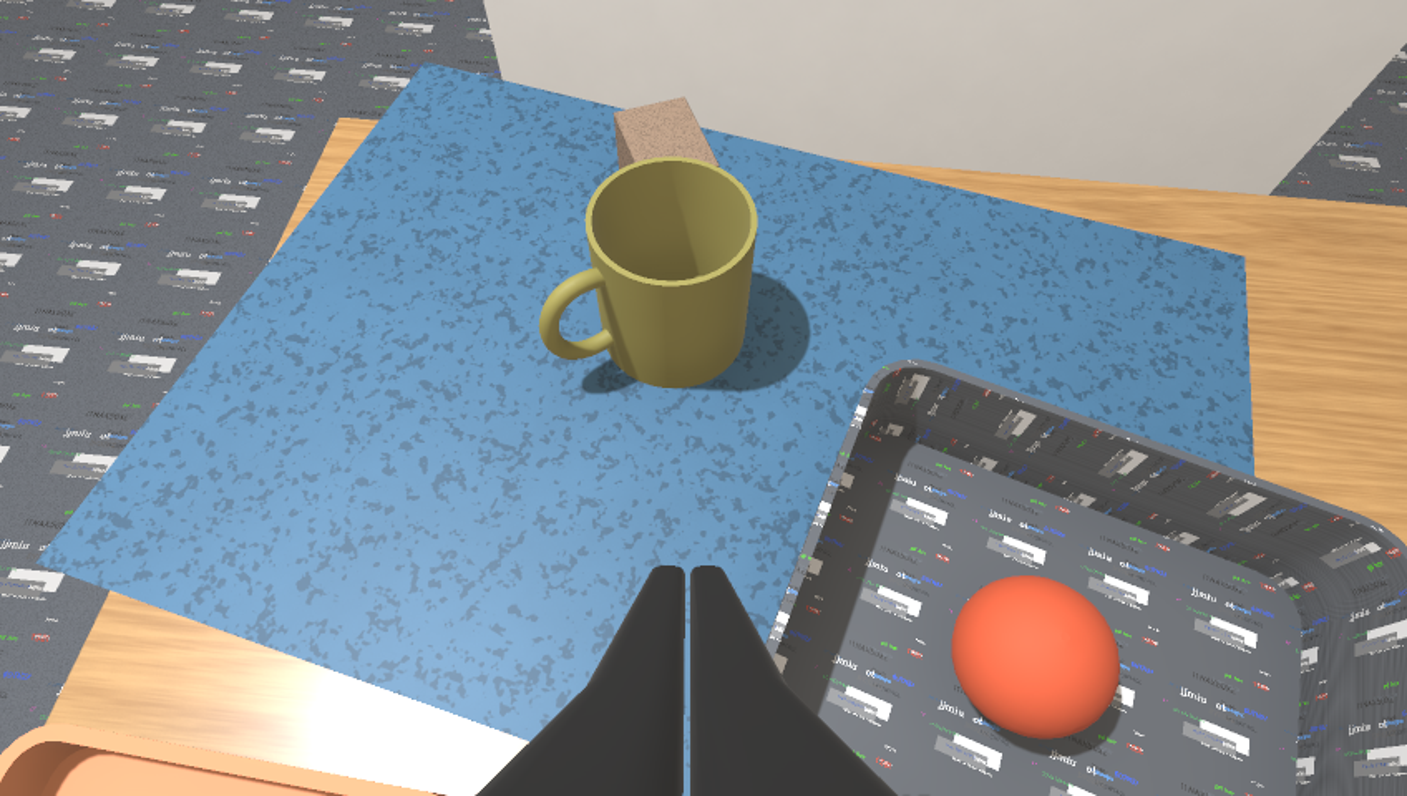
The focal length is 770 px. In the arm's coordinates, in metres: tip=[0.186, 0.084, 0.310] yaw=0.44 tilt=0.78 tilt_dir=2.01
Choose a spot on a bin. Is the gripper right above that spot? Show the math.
Bin: pixel (1160, 546)
Where the gripper would land if lowered vertically: (686, 732)
Error right in the picture ≈ 0.242 m
Error up in the picture ≈ 0.086 m
Picture right, in the arm's axes = (cos(yaw), sin(yaw)) = (cos(0.44), sin(0.44)) = (0.905, 0.426)
Picture up, in the arm's axes = (-sin(yaw), cos(yaw)) = (-0.426, 0.905)
Move = error right × picture right + error up × picture up = 0.242 × (0.905, 0.426) + 0.086 × (-0.426, 0.905) = (0.182, 0.181) m
Goal = tip + move = (0.186, 0.084) + (0.182, 0.181) = (0.368, 0.265) m
Distance to move = √(0.182² + 0.181²) = 0.257 m
Lined up (within 0.02 m)? 0.257 ≥ 0.02, so no
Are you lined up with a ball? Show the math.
Ball: pixel (1036, 657)
Where the gripper would land if lowered vertically: (686, 732)
Error right in the picture ≈ 0.137 m
Error up in the picture ≈ 0.019 m
Picture right, in the arm's axes = (cos(yaw), sin(yaw)) = (cos(0.44), sin(0.44)) = (0.905, 0.426)
Picture up, in the arm's axes = (-sin(yaw), cos(yaw)) = (-0.426, 0.905)
Move = error right × picture right + error up × picture up = 0.137 × (0.905, 0.426) + 0.019 × (-0.426, 0.905) = (0.116, 0.076) m
Goal = tip + move = (0.186, 0.084) + (0.116, 0.076) = (0.302, 0.160) m
Distance to move = √(0.116² + 0.076²) = 0.139 m
Lined up (within 0.02 m)? 0.139 ≥ 0.02, so no
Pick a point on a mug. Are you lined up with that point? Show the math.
Mug: pixel (664, 242)
Where the gripper would land if lowered vertically: (686, 732)
Error right in the picture ≈ -0.014 m
Error up in the picture ≈ 0.262 m
Picture right, in the arm's axes = (cos(yaw), sin(yaw)) = (cos(0.44), sin(0.44)) = (0.905, 0.426)
Picture up, in the arm's axes = (-sin(yaw), cos(yaw)) = (-0.426, 0.905)
Move = error right × picture right + error up × picture up = -0.014 × (0.905, 0.426) + 0.262 × (-0.426, 0.905) = (-0.124, 0.231) m
Goal = tip + move = (0.186, 0.084) + (-0.124, 0.231) = (0.062, 0.315) m
Distance to move = √((-0.124)² + 0.231²) = 0.262 m
Lined up (within 0.02 m)? 0.262 ≥ 0.02, so no
